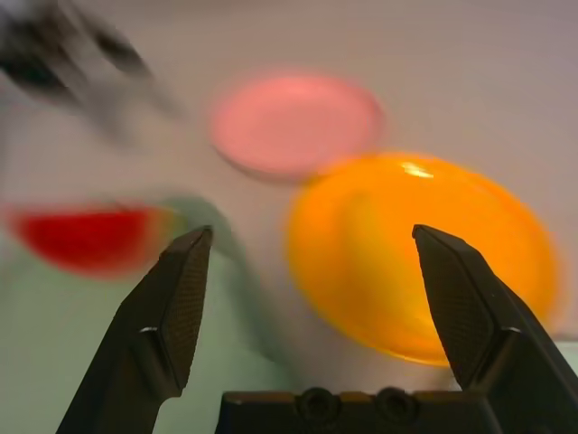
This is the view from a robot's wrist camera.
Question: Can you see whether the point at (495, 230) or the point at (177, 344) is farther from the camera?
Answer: the point at (495, 230)

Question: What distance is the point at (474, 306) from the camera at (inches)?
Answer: 3 inches

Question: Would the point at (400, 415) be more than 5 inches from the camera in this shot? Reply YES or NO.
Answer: NO

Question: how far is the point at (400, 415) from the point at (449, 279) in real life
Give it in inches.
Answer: 2 inches

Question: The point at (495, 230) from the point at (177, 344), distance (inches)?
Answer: 11 inches

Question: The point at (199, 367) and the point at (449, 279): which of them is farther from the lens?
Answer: the point at (199, 367)

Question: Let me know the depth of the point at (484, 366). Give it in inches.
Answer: 3 inches

